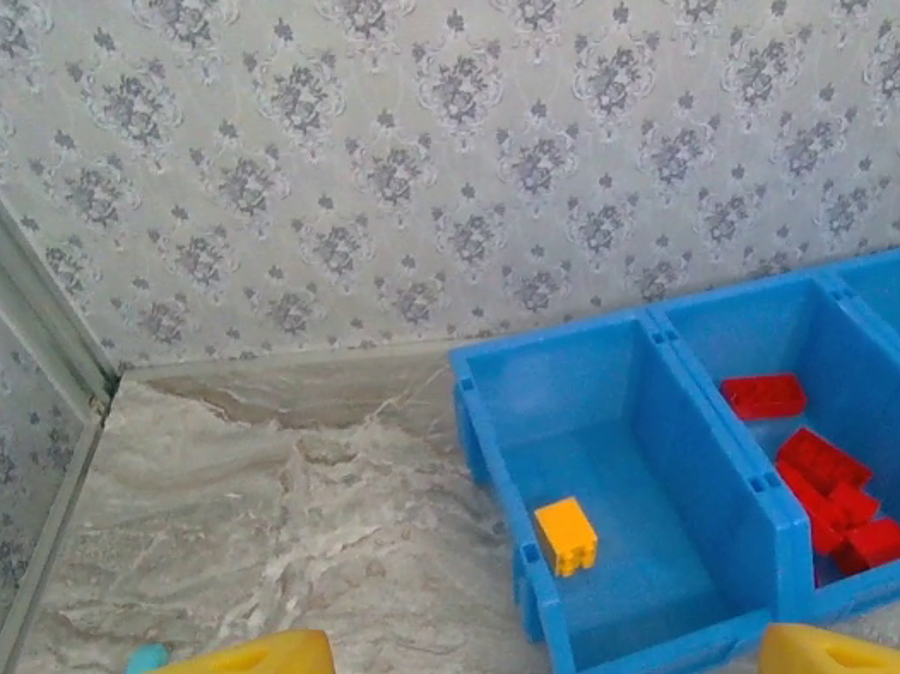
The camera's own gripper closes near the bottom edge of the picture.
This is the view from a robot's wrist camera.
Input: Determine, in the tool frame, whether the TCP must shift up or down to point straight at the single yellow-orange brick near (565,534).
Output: down
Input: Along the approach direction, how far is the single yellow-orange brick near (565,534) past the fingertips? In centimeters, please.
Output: 31.5
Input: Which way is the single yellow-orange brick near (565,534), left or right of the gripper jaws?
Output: right
